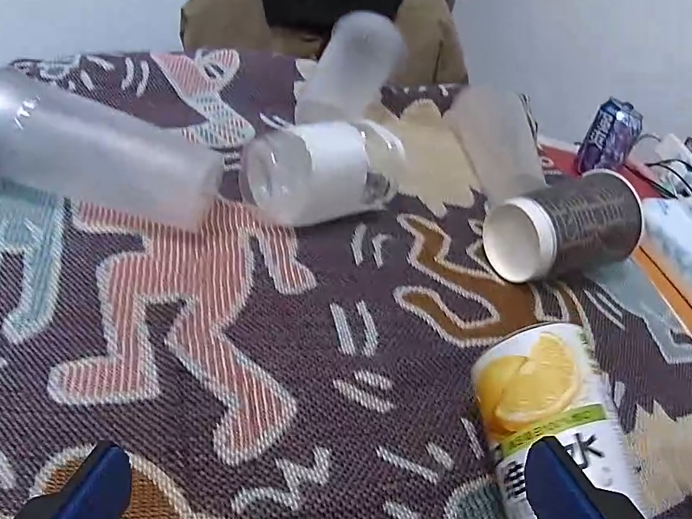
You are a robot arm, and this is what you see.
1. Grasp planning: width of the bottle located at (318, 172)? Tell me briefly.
Roughly 69 millimeters.
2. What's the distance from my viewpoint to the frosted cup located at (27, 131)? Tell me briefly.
Maybe 268 millimeters.
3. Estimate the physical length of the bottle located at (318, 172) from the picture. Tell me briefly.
119 millimeters.
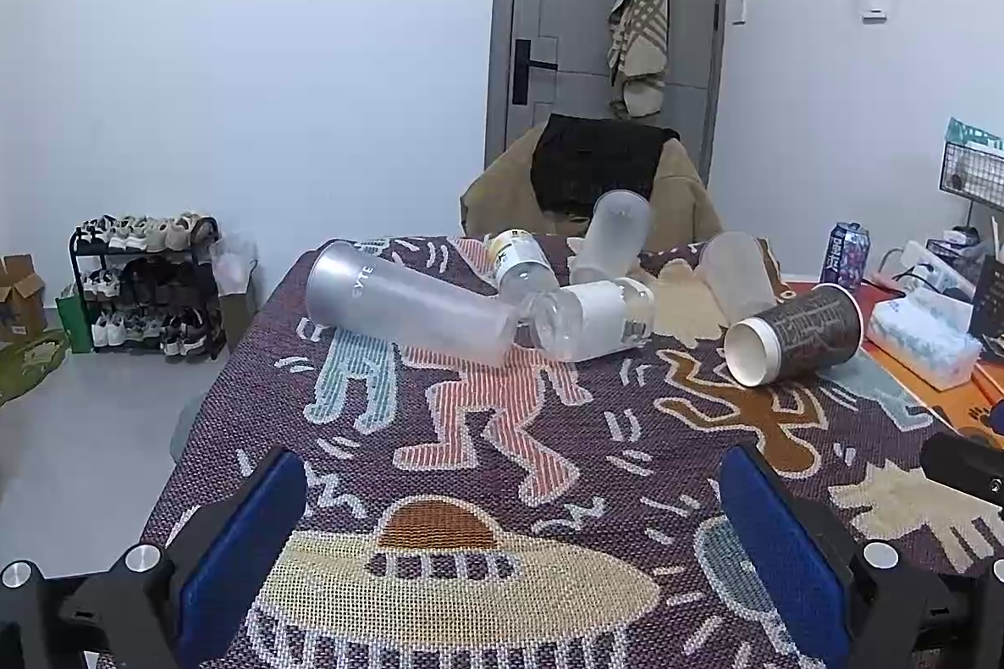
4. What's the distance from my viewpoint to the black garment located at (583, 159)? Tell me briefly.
Maybe 1151 millimeters.
